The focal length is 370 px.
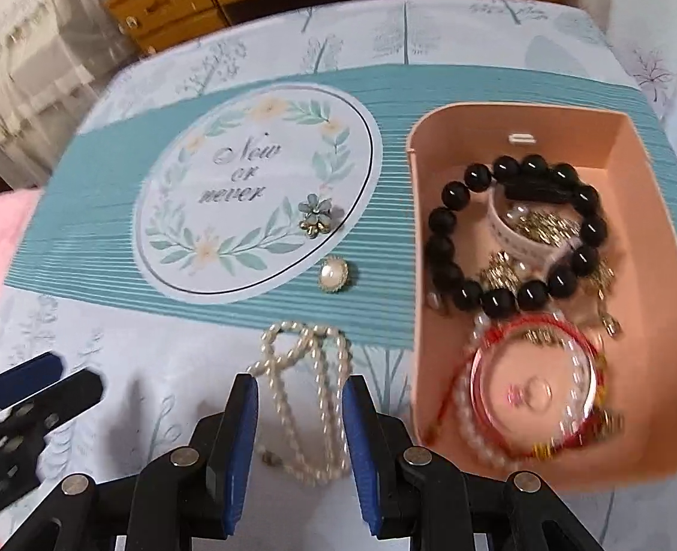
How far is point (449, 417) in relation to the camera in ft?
0.501

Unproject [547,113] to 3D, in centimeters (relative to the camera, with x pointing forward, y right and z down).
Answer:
(16.1, 11.4, -8.7)

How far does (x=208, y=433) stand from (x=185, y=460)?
0.041 feet

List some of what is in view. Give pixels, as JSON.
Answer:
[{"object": "box", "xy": [653, 269]}]

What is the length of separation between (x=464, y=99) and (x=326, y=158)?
0.113 m

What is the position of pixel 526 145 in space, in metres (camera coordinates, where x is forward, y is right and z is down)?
(0.185, 0.111, -0.076)

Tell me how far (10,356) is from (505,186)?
0.445m

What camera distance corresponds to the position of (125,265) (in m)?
0.252

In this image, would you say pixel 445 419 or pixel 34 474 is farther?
pixel 445 419

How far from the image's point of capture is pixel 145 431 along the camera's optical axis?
0.188 meters

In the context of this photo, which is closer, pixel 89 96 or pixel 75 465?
pixel 75 465

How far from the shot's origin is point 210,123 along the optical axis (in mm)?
300

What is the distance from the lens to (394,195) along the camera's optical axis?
215 millimetres

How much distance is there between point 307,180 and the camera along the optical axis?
0.776 ft

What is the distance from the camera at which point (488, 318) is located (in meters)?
0.157

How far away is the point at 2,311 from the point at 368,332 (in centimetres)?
41.3

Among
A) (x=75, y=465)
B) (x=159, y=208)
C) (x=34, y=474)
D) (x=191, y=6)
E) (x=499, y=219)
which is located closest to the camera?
(x=34, y=474)

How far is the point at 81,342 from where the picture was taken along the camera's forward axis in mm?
232
